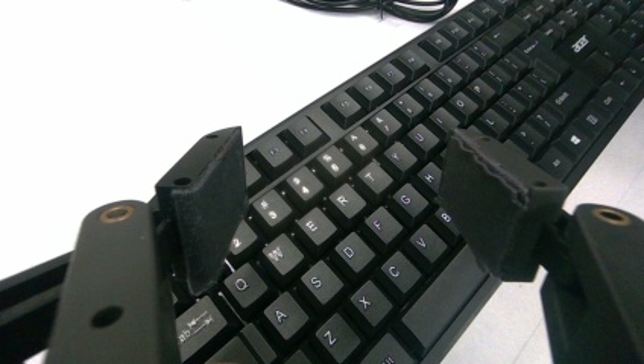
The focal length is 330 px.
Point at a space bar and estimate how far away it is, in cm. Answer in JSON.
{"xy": [421, 326], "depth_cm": 13.1}
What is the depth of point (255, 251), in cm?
13.9
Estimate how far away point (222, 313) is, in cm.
12.5
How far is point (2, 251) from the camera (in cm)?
14.2
